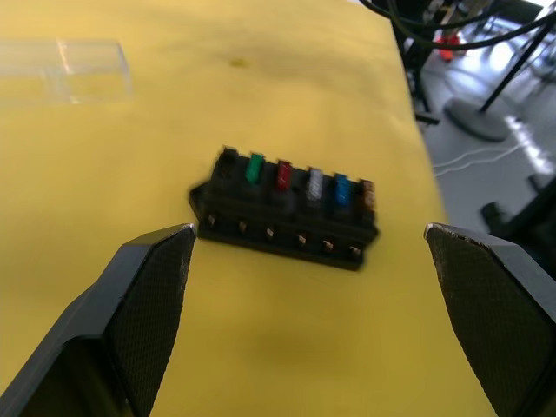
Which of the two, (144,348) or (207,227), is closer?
(144,348)

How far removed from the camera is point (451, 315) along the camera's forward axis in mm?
88

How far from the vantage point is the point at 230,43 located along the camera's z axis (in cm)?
35.8

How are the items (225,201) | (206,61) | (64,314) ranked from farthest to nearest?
(206,61), (225,201), (64,314)

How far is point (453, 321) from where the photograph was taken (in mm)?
87

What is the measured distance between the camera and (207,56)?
0.329m

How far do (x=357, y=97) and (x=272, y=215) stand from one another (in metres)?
0.207

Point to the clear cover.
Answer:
(62, 69)

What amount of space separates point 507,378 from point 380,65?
393mm

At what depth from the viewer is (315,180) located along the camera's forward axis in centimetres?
18.7

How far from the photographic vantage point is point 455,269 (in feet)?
0.283

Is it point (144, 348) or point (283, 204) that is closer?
point (144, 348)

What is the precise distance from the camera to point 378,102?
334 millimetres

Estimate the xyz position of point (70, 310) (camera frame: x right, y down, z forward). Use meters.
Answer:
(-0.037, 0.019, 0.060)

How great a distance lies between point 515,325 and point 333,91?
297 millimetres

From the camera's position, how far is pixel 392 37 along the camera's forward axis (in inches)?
18.55

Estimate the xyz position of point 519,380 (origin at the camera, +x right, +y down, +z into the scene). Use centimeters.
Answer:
(4.5, 3.2, 6.3)

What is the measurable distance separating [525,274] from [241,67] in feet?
1.017
